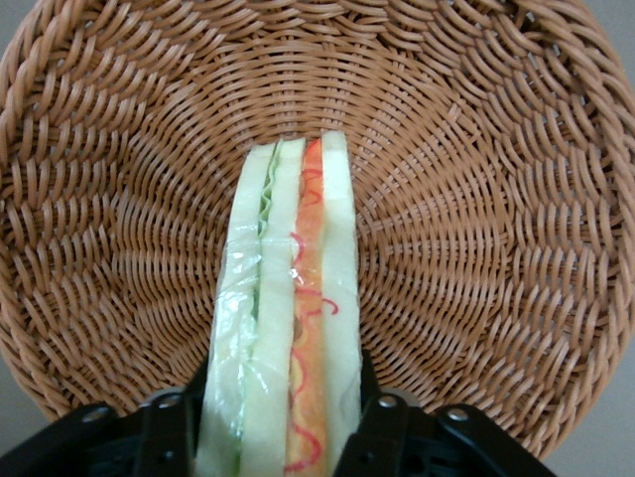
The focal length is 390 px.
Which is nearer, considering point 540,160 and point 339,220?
point 339,220

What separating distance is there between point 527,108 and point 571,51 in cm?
3.0

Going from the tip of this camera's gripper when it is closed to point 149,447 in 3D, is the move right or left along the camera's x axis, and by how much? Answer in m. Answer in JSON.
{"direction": "left", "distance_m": 0.027}

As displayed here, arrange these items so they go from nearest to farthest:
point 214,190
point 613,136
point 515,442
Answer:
point 515,442, point 613,136, point 214,190

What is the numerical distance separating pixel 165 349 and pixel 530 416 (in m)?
0.198

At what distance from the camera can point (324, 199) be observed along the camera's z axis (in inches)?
6.54

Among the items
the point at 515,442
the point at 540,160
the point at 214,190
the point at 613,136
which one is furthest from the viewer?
the point at 214,190

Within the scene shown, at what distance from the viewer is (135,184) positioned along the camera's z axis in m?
0.205

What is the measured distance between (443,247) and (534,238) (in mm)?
45

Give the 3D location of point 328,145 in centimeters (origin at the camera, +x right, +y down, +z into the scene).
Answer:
(0.4, -4.7, 18.3)

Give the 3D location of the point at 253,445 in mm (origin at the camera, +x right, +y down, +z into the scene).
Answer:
(-21, 63, 119)

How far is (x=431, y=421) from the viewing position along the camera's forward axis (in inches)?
4.38

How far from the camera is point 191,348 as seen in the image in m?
0.221

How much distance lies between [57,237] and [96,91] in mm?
74

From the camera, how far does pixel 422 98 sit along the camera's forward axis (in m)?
0.193

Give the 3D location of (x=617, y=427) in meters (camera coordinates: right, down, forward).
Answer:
(0.183, 0.113, 0.237)

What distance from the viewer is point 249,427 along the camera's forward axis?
121 millimetres

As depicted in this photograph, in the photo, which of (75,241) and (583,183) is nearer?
(583,183)

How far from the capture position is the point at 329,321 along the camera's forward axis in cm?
14.1

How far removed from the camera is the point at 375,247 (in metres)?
0.209

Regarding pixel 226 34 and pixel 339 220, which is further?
pixel 226 34

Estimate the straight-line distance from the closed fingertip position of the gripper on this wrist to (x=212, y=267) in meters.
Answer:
0.078

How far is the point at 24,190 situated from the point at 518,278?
245 millimetres

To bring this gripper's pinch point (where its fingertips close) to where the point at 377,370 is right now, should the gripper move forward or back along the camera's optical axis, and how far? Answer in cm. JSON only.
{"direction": "forward", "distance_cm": 5.8}

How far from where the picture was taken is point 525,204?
19.5 cm

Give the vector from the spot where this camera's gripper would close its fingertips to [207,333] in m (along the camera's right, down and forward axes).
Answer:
(-0.051, -0.002, 0.054)

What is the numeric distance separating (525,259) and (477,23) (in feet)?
0.381
